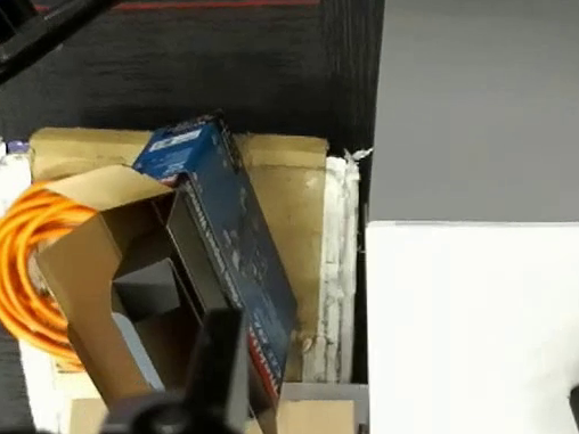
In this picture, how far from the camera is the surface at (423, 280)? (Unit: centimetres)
Roughly 37cm.
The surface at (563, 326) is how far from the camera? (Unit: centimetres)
Roughly 38cm.
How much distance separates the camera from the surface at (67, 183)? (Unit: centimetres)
Roughly 93cm.
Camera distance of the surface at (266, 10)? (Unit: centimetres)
Roughly 132cm.
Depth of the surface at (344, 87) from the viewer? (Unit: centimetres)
Roughly 136cm.
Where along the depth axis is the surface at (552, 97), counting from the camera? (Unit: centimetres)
Roughly 50cm.
